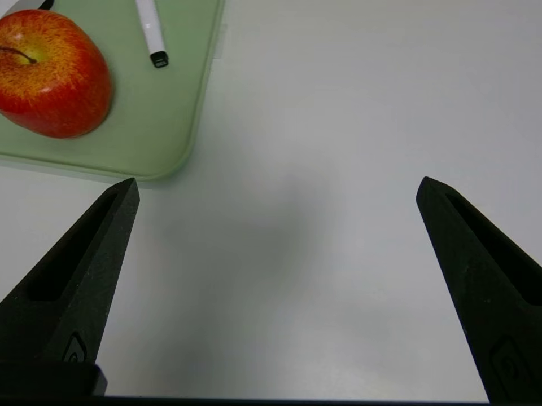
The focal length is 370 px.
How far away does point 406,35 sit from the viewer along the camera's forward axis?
0.283 meters

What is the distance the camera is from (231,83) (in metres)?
0.279

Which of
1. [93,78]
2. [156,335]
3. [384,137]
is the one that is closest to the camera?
[93,78]

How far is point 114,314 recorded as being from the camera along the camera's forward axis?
0.817 ft

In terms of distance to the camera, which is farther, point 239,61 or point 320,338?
point 239,61

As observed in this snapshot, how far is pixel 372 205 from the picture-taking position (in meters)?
0.260

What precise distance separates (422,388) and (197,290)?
0.520 ft

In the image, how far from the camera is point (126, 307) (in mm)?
250

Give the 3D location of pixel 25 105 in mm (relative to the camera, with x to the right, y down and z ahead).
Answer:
(-146, -58, 207)

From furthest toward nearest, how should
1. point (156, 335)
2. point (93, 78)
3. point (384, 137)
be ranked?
point (384, 137) → point (156, 335) → point (93, 78)

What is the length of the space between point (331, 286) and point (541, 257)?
13.9 cm

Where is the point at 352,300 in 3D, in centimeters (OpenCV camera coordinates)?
(5.4, 6.6, 24.9)

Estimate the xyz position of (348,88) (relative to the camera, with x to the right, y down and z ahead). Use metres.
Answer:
(0.057, -0.085, 0.276)

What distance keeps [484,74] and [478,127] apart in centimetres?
4.1

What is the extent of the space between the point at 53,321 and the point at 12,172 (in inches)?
10.42

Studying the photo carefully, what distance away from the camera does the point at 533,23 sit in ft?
0.929

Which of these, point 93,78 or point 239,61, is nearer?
point 93,78

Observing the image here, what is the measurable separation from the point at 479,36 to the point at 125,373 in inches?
13.84

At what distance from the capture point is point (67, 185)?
266 millimetres

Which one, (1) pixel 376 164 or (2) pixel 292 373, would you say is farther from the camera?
(1) pixel 376 164

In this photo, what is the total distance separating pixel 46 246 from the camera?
25.8 cm

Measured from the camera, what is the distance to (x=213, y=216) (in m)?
0.260

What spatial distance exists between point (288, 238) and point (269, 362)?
0.083 m
